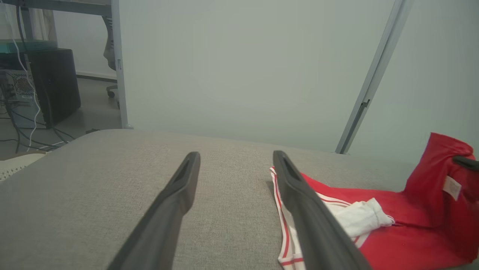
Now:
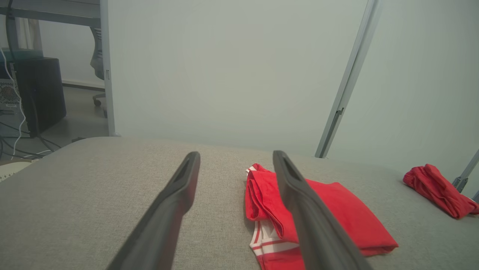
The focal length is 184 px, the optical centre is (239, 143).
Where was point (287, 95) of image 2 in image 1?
[308, 85]
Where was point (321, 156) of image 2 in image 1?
[342, 151]
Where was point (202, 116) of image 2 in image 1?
[216, 107]
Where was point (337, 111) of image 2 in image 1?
[362, 103]
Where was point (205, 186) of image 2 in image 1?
[224, 186]
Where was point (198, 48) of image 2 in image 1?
[213, 35]
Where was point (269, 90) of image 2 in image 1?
[288, 80]
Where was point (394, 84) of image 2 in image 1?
[427, 75]
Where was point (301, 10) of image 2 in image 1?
out of view
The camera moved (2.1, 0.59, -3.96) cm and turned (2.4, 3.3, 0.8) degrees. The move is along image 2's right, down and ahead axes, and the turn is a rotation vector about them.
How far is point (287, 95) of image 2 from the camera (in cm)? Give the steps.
In image 1: (308, 85)
Lens distortion: small
Without the rotation = (308, 85) rotated by (-2.4, -3.3, -0.8) degrees = (295, 94)
Shift in x = 295 - 287 = 8 px, too small to triangulate
Estimated depth ~ 79.9 cm
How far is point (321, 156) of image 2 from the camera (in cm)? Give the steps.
In image 1: (342, 151)
Lens distortion: small
Without the rotation = (342, 151) rotated by (-2.4, -3.3, -0.8) degrees = (329, 157)
Shift in x = 329 - 321 = 8 px, too small to triangulate
Estimated depth ~ 94.3 cm
